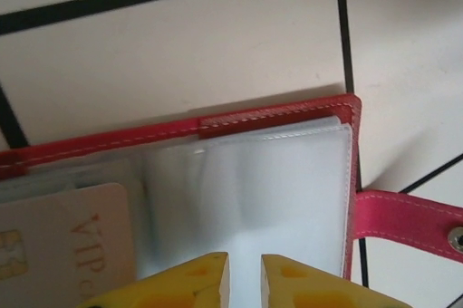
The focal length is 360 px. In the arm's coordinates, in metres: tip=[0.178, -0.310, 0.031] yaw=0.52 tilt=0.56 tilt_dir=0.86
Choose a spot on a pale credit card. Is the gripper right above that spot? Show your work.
Pale credit card: pixel (38, 251)
Spot straight below the gripper: (219, 242)
Gap right in the image ~ -0.046 m
Gap up in the image ~ 0.012 m, after correcting for the viewing angle (in raw pixels, the point is below the landing spot)
Image right, in the arm's axes = (cos(yaw), sin(yaw)) = (cos(0.52), sin(0.52)) = (0.868, 0.497)
Image up, in the arm's axes = (-sin(yaw), cos(yaw)) = (-0.497, 0.868)
Move = gap right * image right + gap up * image up = -0.046 * (0.868, 0.497) + 0.012 * (-0.497, 0.868) = (-0.046, -0.012) m
Goal = tip + move = (0.178, -0.310) + (-0.046, -0.012) = (0.132, -0.322) m
Length of the move = sqrt((-0.046)**2 + (-0.012)**2) = 0.048 m
Lined up (within 0.02 m)? 0.048 >= 0.02, so no
